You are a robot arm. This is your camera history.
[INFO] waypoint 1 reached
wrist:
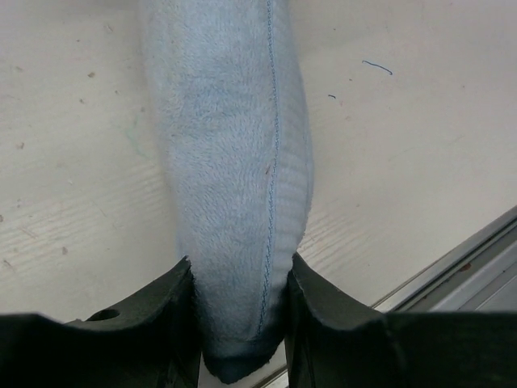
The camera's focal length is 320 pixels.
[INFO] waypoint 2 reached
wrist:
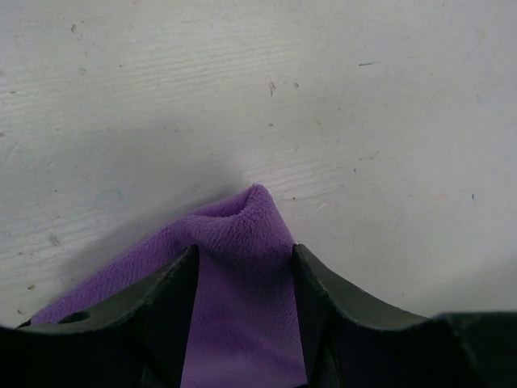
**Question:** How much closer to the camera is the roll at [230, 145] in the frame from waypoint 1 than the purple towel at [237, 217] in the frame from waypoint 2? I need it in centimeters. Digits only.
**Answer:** 5.0

